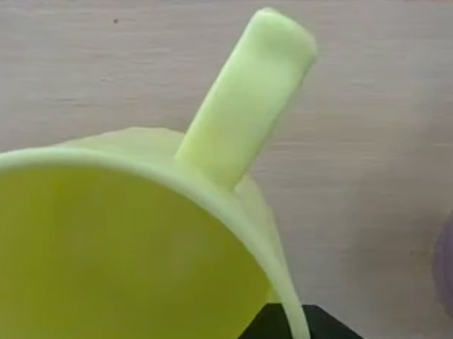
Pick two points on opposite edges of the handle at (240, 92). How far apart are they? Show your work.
Real span: about 1.4 cm
Edge pixels: (216, 79), (278, 115)
Span in pixels = sqrt((278 - 216)^2 + (115 - 79)^2) = 72 px
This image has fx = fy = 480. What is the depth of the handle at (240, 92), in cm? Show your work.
Depth = focal length * real span / span in pixels = 480 * 1.4 / 72 = 9.3 cm
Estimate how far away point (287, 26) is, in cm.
8.9
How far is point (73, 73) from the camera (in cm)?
20.0
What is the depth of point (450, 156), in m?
0.221
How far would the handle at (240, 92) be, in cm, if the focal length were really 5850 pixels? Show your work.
Depth = focal length * real span / span in pixels = 5850 * 1.4 / 72 = 113.7 cm
